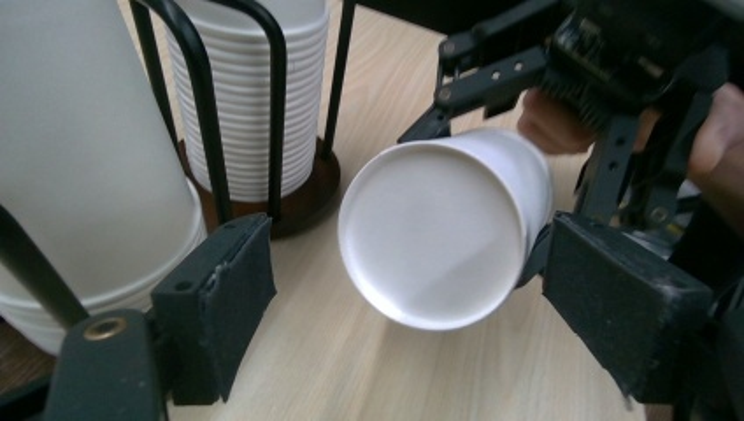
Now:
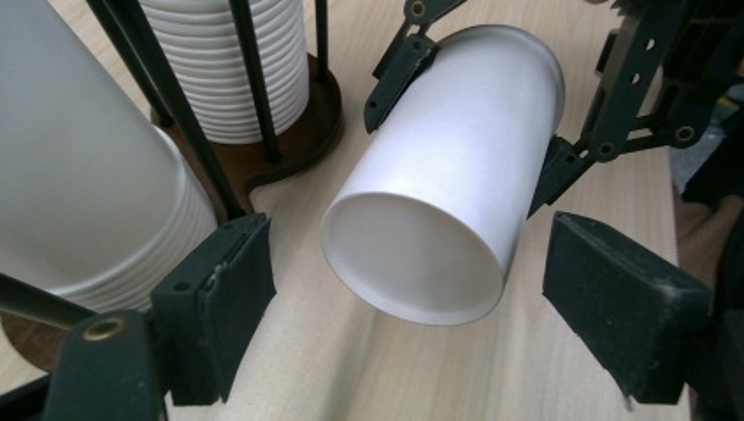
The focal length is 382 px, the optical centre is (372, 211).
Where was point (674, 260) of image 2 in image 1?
hidden
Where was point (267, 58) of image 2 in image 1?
[289, 129]
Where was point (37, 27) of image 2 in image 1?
[131, 76]
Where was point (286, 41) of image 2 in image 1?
[306, 117]
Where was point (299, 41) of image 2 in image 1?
[313, 120]
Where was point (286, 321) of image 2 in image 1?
[265, 374]
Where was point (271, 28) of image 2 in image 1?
[297, 105]
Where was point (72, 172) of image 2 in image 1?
[119, 192]
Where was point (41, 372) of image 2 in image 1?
out of view
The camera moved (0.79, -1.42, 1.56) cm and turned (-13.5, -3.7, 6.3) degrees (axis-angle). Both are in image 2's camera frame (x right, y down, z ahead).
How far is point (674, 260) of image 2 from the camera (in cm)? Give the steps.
In image 1: hidden, so can't triangulate
Depth by eye ≈ 19.9 cm
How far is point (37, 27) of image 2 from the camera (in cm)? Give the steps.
In image 1: (131, 76)
Lens distortion: small
With the camera's turn undone = (131, 76) rotated by (13.5, 3.7, -6.3) degrees = (121, 2)
Shift in x = 121 − 37 = 84 px
Pixels from centre = 121 − 372 = -251 px
Depth = (focal length × move right − pixels from centre × move ahead) / shift = (382 × 0.79 − (-251) × 1.56) / 84 = (301.78 − (-391.56)) / 84 = 693.34 / 84 = 8.3 cm
